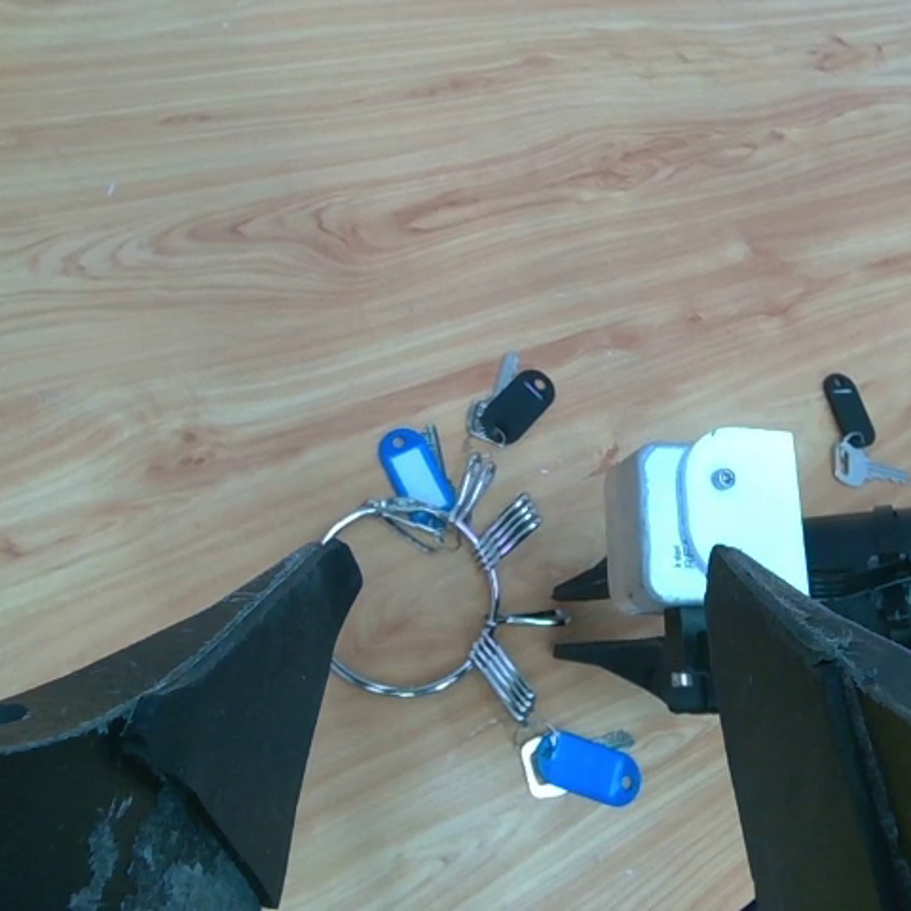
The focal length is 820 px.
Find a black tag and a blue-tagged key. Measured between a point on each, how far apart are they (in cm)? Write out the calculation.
Black tag: at (515, 409), depth: about 39.8 cm
Blue-tagged key: at (593, 769), depth: about 34.4 cm
Gap across the image: about 15.8 cm
Depth gap = 39.8 - 34.4 = 5.4 cm
Total distance = sqrt(gap across the image^2 + depth gap^2) = sqrt(15.8^2 + 5.4^2) = 16.7 cm
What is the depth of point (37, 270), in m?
0.349
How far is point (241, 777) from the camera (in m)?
0.099
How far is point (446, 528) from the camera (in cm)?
36.6
